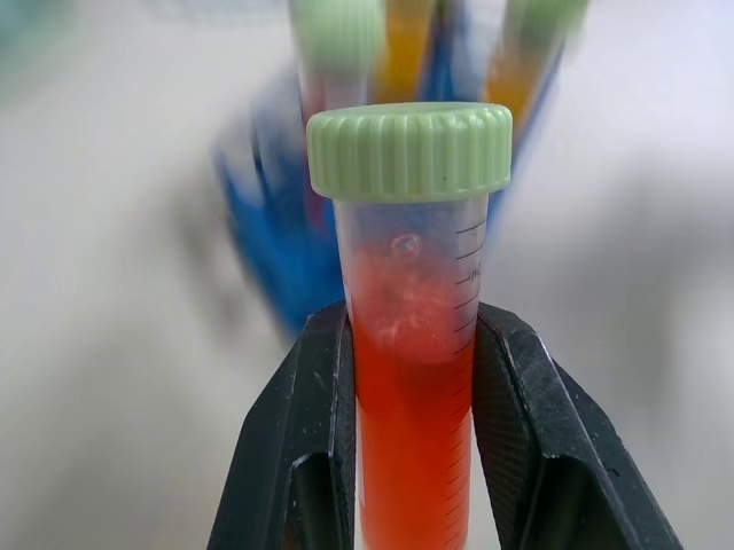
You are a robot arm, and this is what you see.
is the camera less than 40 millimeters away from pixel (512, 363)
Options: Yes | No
No
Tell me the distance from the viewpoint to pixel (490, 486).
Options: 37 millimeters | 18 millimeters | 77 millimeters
77 millimeters
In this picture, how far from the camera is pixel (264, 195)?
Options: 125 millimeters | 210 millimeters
210 millimeters
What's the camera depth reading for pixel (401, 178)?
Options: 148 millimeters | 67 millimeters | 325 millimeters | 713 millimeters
67 millimeters
